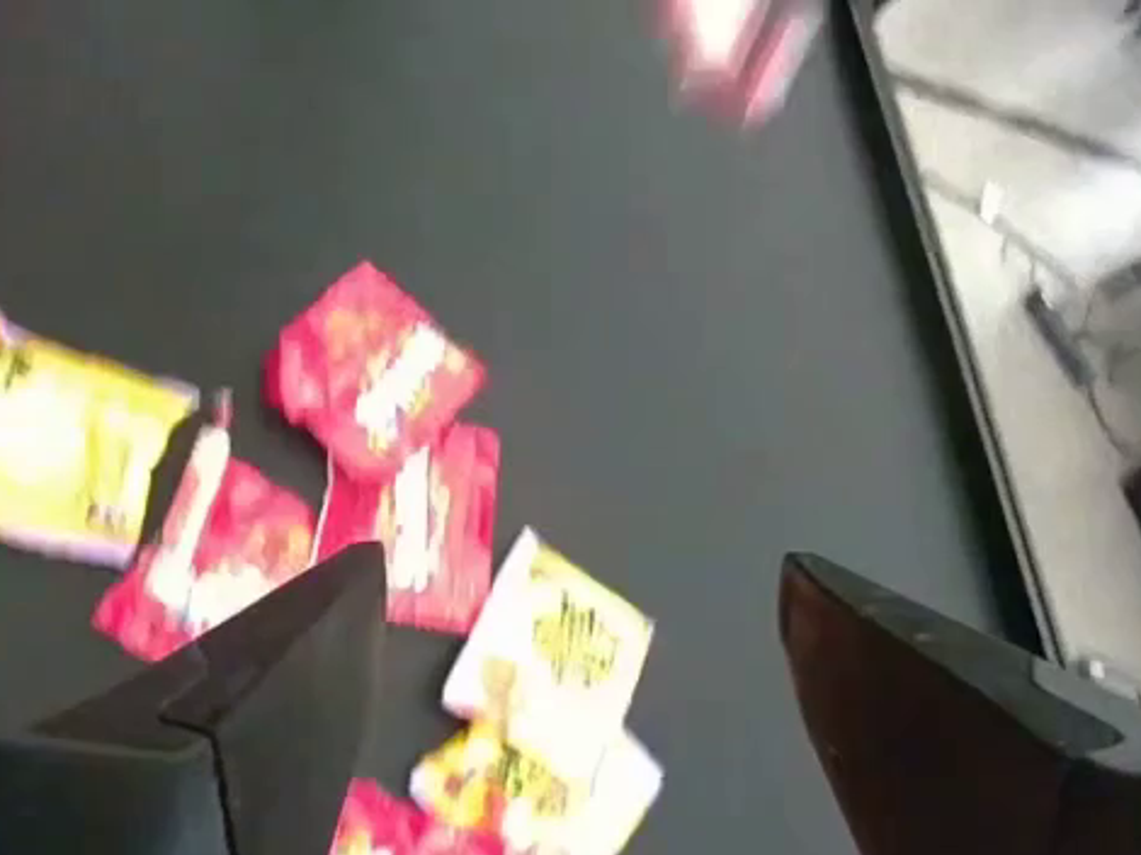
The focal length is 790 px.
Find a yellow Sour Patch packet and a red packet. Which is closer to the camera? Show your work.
Yellow Sour Patch packet: at (52, 423), depth ~ 25.7 cm
Red packet: at (423, 511), depth ~ 31.1 cm
Compare the depths: 25.7 < 31.1
Closer: yellow Sour Patch packet
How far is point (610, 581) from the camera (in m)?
0.35
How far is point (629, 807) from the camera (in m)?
0.31
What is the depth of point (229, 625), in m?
0.08
